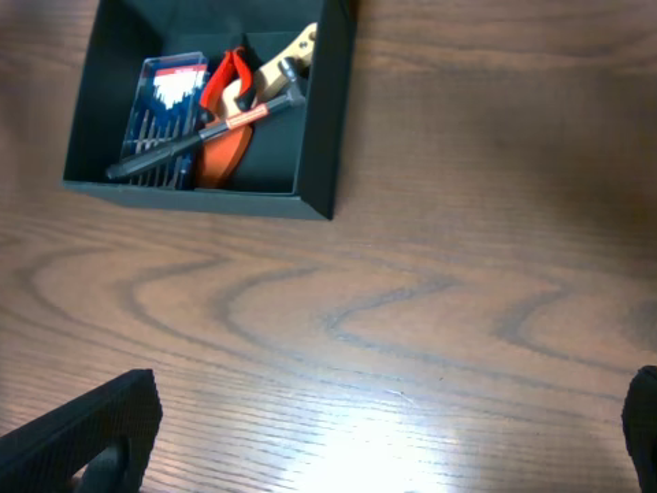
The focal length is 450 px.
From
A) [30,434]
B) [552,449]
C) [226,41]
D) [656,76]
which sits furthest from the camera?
[226,41]

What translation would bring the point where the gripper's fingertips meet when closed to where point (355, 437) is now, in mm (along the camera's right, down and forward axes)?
(13, 111, 243)

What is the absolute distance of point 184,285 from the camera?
1.310 ft

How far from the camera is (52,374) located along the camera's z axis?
420mm

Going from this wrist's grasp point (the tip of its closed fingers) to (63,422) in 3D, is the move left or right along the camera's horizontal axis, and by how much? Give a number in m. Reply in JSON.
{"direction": "left", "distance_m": 0.049}

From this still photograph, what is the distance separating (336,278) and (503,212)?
0.14 meters

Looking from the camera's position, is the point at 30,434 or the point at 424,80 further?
the point at 424,80

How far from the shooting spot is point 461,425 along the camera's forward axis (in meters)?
0.32

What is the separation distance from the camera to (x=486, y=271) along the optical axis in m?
0.33

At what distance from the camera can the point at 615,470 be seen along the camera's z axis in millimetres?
286

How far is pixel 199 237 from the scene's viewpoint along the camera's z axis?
1.323 ft

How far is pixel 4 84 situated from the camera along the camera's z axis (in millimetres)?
499

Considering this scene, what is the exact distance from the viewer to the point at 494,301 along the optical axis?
0.33m

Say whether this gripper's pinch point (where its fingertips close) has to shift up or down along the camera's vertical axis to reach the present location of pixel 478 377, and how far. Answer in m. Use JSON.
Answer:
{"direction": "down", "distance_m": 0.063}

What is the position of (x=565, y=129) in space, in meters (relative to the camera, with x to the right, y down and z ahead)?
(0.188, -0.093, 0.334)

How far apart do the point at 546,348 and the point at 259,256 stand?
23.9cm

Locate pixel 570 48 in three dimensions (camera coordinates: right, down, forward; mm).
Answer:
(198, -162, 344)

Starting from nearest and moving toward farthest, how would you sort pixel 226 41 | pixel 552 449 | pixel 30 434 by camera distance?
1. pixel 30 434
2. pixel 552 449
3. pixel 226 41

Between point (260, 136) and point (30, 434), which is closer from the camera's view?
point (30, 434)

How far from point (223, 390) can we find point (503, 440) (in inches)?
8.71

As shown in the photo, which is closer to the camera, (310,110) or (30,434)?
(30,434)

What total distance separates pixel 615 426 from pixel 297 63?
37.4 centimetres

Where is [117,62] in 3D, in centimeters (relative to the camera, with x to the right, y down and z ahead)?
(-18.1, -15.9, 39.7)

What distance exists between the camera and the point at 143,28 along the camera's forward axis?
420mm

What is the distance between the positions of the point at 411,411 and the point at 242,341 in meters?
0.15

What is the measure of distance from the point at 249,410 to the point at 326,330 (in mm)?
89

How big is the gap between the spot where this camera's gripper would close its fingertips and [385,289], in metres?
0.26
